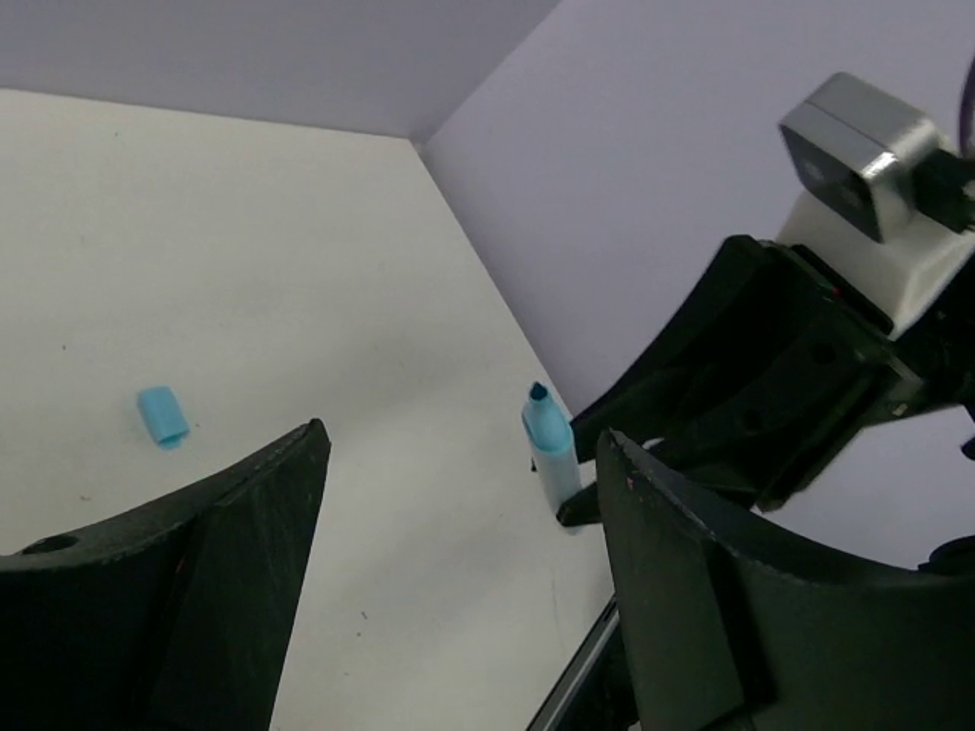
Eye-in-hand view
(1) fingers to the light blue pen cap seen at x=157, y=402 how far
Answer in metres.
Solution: 0.37 metres
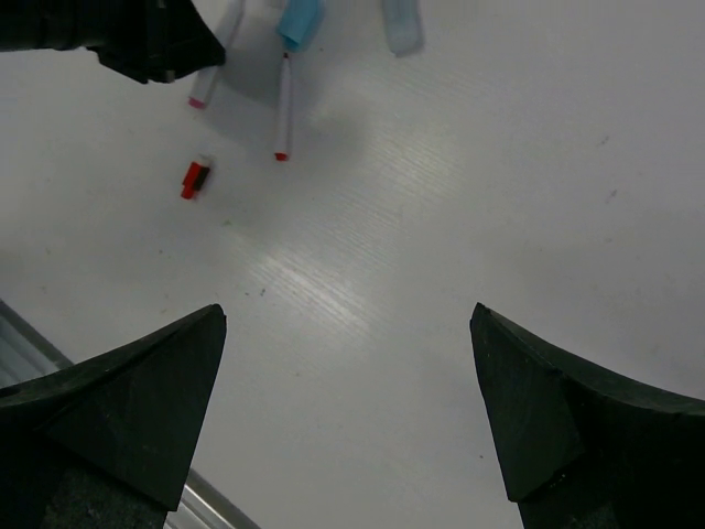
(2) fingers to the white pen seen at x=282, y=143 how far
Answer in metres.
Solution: 0.24 metres
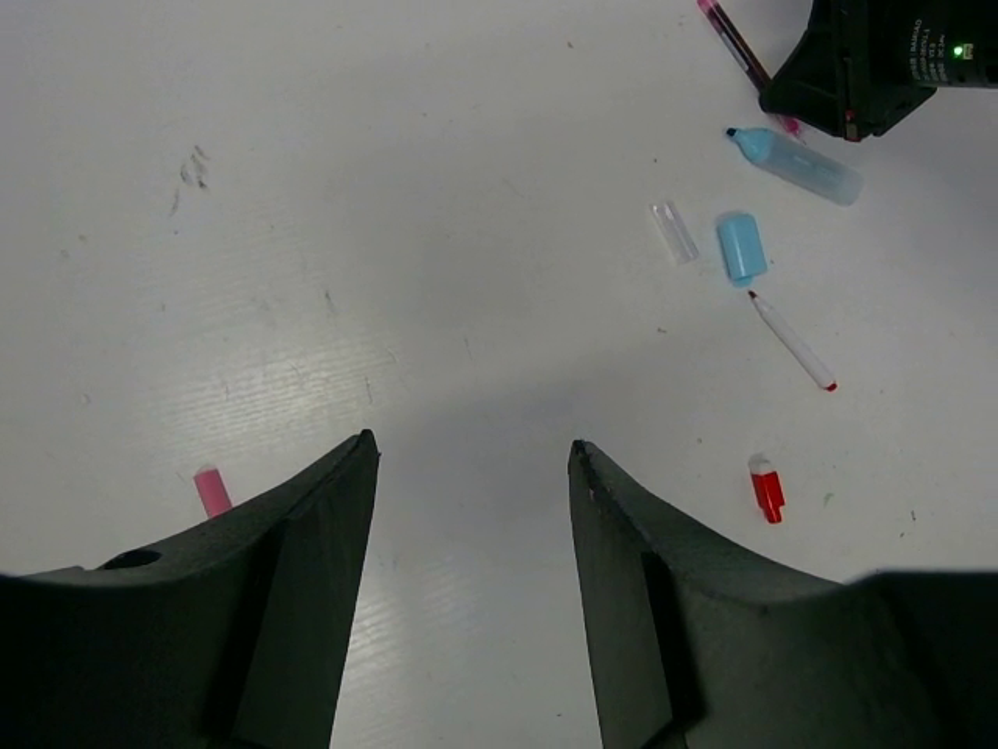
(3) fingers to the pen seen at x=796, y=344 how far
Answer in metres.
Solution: 0.34 metres
